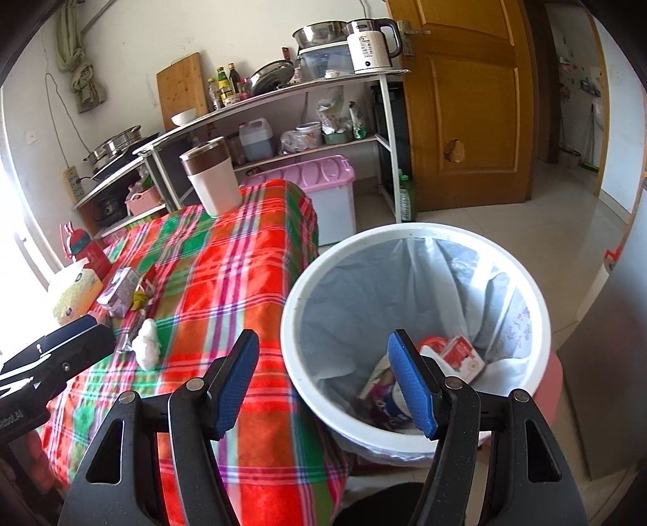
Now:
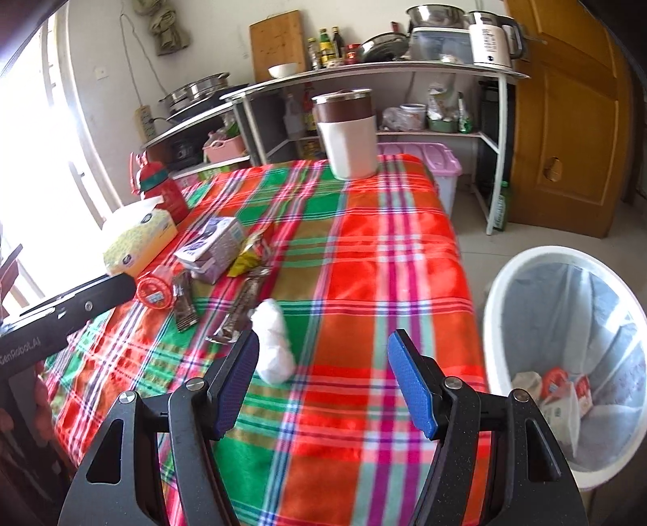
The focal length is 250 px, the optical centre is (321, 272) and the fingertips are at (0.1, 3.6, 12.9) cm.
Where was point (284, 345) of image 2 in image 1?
[154, 346]
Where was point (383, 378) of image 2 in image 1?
[208, 357]
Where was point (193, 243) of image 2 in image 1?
[107, 291]
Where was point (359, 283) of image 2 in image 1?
[202, 297]
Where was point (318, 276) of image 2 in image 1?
[180, 298]
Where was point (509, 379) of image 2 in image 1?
[306, 350]
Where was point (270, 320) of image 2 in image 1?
[146, 331]
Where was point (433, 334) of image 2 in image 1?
[243, 323]
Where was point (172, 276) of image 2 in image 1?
[100, 318]
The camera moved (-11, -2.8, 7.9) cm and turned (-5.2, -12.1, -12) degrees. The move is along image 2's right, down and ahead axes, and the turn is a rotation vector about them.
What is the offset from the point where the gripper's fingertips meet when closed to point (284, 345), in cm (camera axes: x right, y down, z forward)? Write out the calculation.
In image 1: (154, 346)
Lens distortion: too large to triangulate
Depth ≈ 15.6 cm
Right of the camera ≈ -2.4 cm
Down from the camera ≈ 4.7 cm
Offset = (right, down, depth) - fingertips = (-2.4, 4.7, 15.6) - (0.1, 3.6, 12.9) = (-2.5, 1.1, 2.7) cm
Between the fingers? no
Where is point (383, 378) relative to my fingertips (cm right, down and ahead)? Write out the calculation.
In image 1: (208, 357)
Lens distortion: too large to triangulate
Depth ≈ 14.6 cm
Right of the camera ≈ 4.0 cm
Down from the camera ≈ 6.8 cm
Offset = (right, down, depth) - fingertips = (4.0, 6.8, 14.6) - (0.1, 3.6, 12.9) = (3.9, 3.2, 1.7) cm
Between the fingers? no
